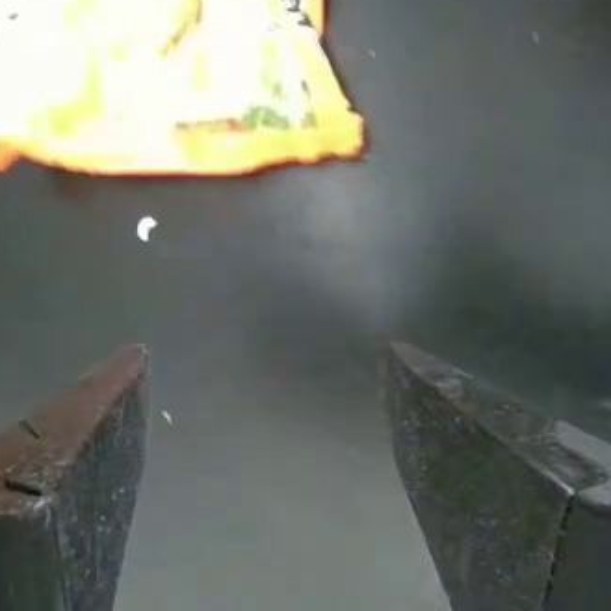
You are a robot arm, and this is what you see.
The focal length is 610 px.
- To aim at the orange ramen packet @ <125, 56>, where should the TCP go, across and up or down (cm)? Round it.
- 4 centimetres left, 5 centimetres up
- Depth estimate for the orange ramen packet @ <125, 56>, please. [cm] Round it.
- 16 centimetres
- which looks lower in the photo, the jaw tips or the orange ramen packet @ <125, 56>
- the jaw tips
